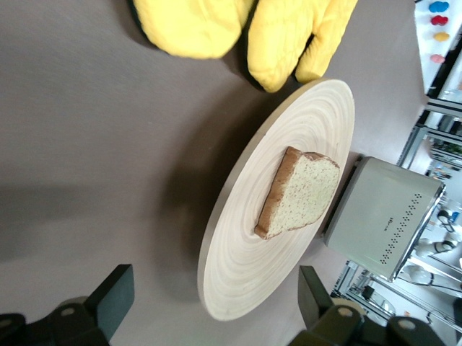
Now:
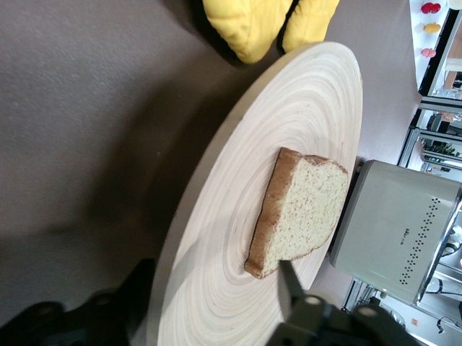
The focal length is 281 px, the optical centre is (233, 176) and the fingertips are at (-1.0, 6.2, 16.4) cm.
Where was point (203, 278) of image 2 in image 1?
[228, 233]
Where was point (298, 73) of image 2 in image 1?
[305, 99]
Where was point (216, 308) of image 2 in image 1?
[233, 255]
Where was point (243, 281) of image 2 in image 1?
[253, 240]
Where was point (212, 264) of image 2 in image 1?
[234, 224]
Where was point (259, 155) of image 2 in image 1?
[272, 151]
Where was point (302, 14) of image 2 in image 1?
[310, 55]
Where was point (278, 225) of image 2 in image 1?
[281, 202]
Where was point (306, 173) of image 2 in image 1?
[305, 166]
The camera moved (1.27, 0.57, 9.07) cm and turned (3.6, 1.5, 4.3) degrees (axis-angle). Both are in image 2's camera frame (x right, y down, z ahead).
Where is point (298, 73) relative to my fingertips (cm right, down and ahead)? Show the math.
In image 1: (305, 99)
Lens distortion: small
Corrected for the turn = (305, 99) rotated by (-3.6, -1.5, -4.3) degrees = (291, 113)
Parallax in y = 113 - 73 = 40 px
Pixels from centre = 113 - 176 = -63 px
Depth = (focal length * move down - pixels from centre * move ahead) / parallax = (281 * 0.57 - (-63) * 9.07) / 40 = (160.17 - (-571.41)) / 40 = 731.58 / 40 = 18.3 cm
Right of the camera = (x - centre x) * depth / focal length = (298 - 233) * 18.3 / 281 = 4.2 cm
Down from the camera = (y - centre y) * depth / focal length = (73 - 176) * 18.3 / 281 = -6.7 cm
Offset = (right, down, depth) - fingertips = (4.2, -6.7, 18.3) - (-1.0, 6.2, 16.4) = (5.2, -12.9, 1.9) cm
Between the fingers? no
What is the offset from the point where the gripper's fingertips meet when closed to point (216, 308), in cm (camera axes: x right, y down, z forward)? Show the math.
In image 1: (233, 255)
Lens distortion: small
Corrected for the turn = (233, 255) rotated by (-3.6, -1.5, -4.3) degrees = (232, 274)
Parallax in y = 274 - 308 = -34 px
Pixels from centre = 274 - 176 = 98 px
Depth = (focal length * move down - pixels from centre * move ahead) / parallax = (281 * 0.57 - 98 * 9.07) / (-34) = (160.17 - 888.86) / (-34) = -728.69 / (-34) = 21.4 cm
Right of the camera = (x - centre x) * depth / focal length = (216 - 233) * 21.4 / 281 = -1.3 cm
Down from the camera = (y - centre y) * depth / focal length = (308 - 176) * 21.4 / 281 = 10.1 cm
Offset = (right, down, depth) - fingertips = (-1.3, 10.1, 21.4) - (-1.0, 6.2, 16.4) = (-0.3, 3.9, 5.0) cm
Between the fingers? no
